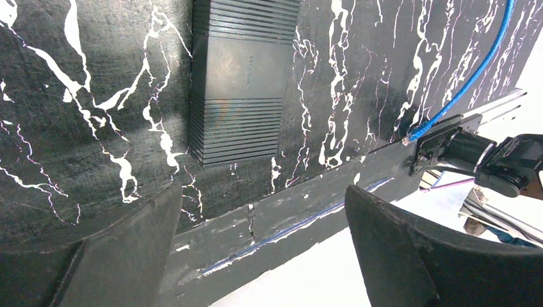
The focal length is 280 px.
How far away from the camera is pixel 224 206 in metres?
0.265

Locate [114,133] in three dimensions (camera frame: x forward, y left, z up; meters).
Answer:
(0.182, 0.100, 0.015)

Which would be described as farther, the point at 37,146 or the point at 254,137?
the point at 254,137

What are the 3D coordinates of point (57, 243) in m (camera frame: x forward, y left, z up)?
(0.069, 0.053, -0.022)

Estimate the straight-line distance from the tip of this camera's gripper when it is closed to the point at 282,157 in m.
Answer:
0.132

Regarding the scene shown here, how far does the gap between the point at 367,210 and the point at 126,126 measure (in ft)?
0.520

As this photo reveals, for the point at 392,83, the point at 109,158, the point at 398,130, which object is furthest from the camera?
the point at 398,130

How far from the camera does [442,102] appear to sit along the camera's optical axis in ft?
1.366

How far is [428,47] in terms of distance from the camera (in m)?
0.334

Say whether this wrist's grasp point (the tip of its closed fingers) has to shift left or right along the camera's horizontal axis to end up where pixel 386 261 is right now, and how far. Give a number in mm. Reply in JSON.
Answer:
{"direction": "right", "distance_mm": 45}

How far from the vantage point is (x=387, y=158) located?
401 mm

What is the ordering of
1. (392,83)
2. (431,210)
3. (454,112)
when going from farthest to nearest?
(431,210) > (454,112) > (392,83)

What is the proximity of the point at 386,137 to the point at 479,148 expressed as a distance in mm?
181

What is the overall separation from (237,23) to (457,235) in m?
0.156

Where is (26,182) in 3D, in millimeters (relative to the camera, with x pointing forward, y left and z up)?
(166, 146, -16)

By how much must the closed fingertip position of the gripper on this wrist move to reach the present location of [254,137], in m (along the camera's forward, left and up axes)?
(0.065, 0.007, 0.032)

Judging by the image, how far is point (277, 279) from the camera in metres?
0.377

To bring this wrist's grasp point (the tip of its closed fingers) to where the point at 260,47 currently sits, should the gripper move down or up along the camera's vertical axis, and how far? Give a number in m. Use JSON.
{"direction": "up", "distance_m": 0.090}

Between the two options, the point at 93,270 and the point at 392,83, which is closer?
the point at 93,270

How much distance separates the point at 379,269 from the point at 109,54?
179 mm

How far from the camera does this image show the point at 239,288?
1.102 ft

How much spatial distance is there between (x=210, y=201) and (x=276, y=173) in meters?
0.073

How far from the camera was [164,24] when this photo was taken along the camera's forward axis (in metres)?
0.170

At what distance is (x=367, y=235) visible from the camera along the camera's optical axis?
0.381ft

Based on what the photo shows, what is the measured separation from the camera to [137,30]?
164mm

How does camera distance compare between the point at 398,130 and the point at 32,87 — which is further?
the point at 398,130

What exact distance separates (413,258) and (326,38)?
0.694 ft
